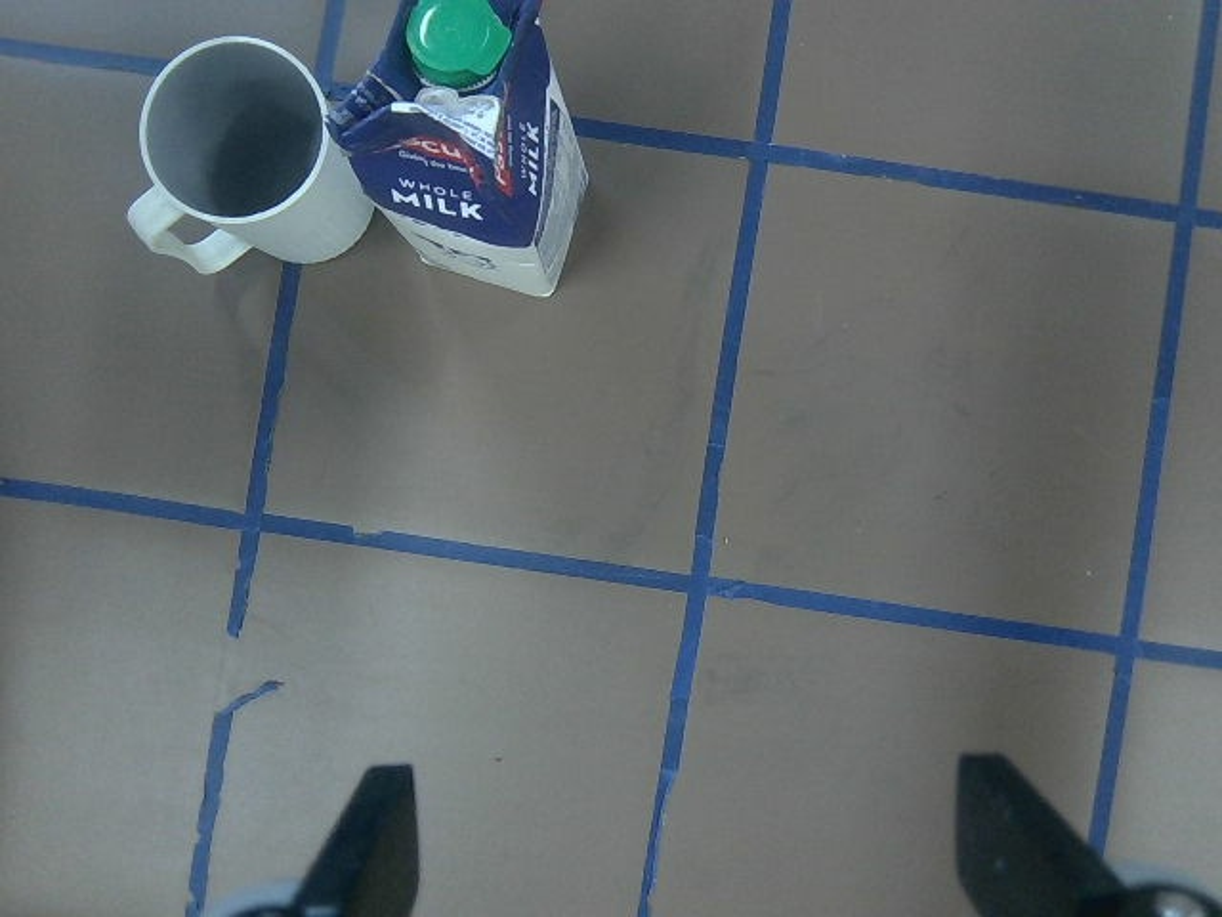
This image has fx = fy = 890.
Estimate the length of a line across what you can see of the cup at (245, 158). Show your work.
True size ≈ 9.1 cm
Endpoints: (233, 36), (254, 247)
Size in the image = √((254 - 233)² + (247 - 36)²) = 212 px
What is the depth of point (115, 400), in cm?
48.4
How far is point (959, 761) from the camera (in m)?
0.485
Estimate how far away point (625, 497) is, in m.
0.485
